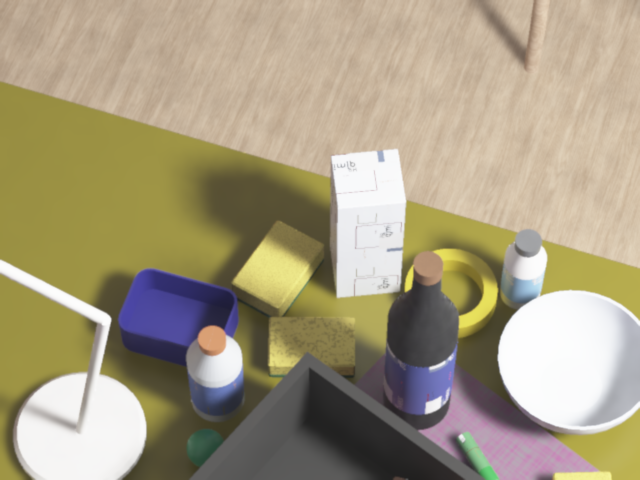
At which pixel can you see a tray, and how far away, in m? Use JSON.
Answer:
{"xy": [173, 314], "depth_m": 2.335}

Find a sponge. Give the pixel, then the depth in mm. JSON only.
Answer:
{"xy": [278, 270], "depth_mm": 2327}

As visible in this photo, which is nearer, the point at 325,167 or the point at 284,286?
the point at 284,286

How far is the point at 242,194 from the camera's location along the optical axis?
2.425 metres

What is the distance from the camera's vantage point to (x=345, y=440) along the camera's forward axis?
2.247 meters

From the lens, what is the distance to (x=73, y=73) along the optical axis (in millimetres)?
3687

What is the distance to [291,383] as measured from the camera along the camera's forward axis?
2157 mm

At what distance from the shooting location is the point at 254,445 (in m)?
2.166

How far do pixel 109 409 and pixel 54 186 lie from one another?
32.1 cm

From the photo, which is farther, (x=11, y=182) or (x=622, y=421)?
(x=11, y=182)

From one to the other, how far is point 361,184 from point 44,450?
457 mm

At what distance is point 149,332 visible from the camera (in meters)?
2.323

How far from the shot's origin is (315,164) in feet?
11.754

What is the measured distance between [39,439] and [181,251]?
0.294 metres

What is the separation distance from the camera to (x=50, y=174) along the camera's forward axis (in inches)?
96.07

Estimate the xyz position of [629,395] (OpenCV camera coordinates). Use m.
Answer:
(0.347, 0.174, 2.258)

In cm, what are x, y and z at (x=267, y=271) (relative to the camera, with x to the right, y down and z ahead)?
(-6.1, 3.6, 232.6)

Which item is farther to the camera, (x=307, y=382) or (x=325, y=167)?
(x=325, y=167)

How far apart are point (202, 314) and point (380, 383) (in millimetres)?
223
